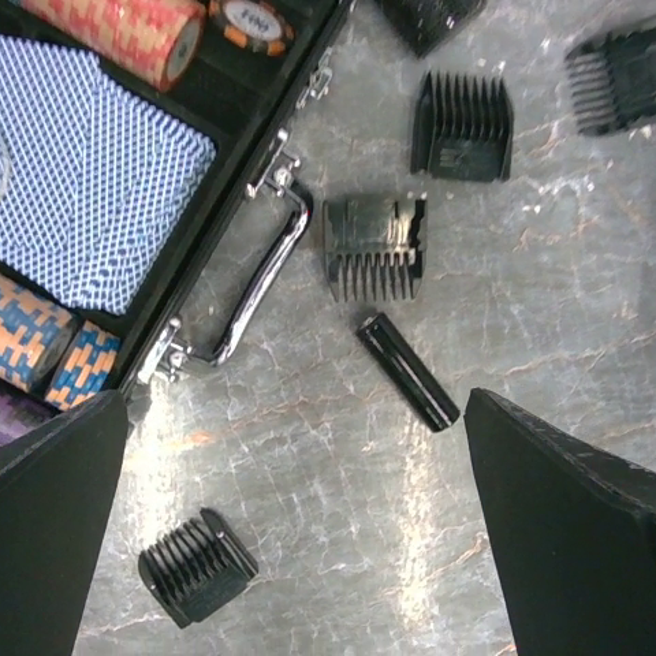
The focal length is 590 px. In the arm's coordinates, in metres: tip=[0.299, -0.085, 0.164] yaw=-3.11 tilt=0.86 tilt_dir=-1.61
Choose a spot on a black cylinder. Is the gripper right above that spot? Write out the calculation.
Black cylinder: at (380, 335)
Spot straight below the gripper: (275, 361)
Gap right in the image ≈ 0.051 m
Gap up in the image ≈ 0.013 m
Image right, in the arm's axes = (cos(yaw), sin(yaw)) = (cos(-3.11), sin(-3.11)) = (-1.000, -0.032)
Image up, in the arm's axes = (-sin(yaw), cos(yaw)) = (0.032, -1.000)
Move = gap right · image right + gap up · image up = 0.051 · (-1.000, -0.032) + 0.013 · (0.032, -1.000) = (-0.051, -0.015) m
New position = tip + move = (0.299, -0.085) + (-0.051, -0.015) = (0.248, -0.100) m
Length of the move = √((-0.051)² + (-0.015)²) = 0.053 m
Lined up (within 0.02 m)? 0.053 ≥ 0.02, so no
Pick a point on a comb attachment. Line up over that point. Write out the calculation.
Comb attachment: at (465, 115)
Spot straight below the gripper: (275, 361)
Gap right in the image ≈ 0.093 m
Gap up in the image ≈ 0.121 m
Image right, in the arm's axes = (cos(yaw), sin(yaw)) = (cos(-3.11), sin(-3.11)) = (-1.000, -0.032)
Image up, in the arm's axes = (-sin(yaw), cos(yaw)) = (0.032, -1.000)
Move = gap right · image right + gap up · image up = 0.093 · (-1.000, -0.032) + 0.121 · (0.032, -1.000) = (-0.089, -0.124) m
New position = tip + move = (0.299, -0.085) + (-0.089, -0.124) = (0.210, -0.209) m
Length of the move = √((-0.089)² + (-0.124)²) = 0.153 m
Lined up before the move (within 0.02 m)? 0.153 ≥ 0.02, so no
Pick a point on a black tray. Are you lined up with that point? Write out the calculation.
Black tray: at (239, 89)
Spot straight below the gripper: (275, 361)
Gap right in the image ≈ -0.017 m
Gap up in the image ≈ 0.129 m
Image right, in the arm's axes = (cos(yaw), sin(yaw)) = (cos(-3.11), sin(-3.11)) = (-1.000, -0.032)
Image up, in the arm's axes = (-sin(yaw), cos(yaw)) = (0.032, -1.000)
Move = gap right · image right + gap up · image up = -0.017 · (-1.000, -0.032) + 0.129 · (0.032, -1.000) = (0.021, -0.128) m
New position = tip + move = (0.299, -0.085) + (0.021, -0.128) = (0.320, -0.213) m
Length of the move = √(0.021² + (-0.128)²) = 0.130 m
Lined up (within 0.02 m)? 0.130 ≥ 0.02, so no
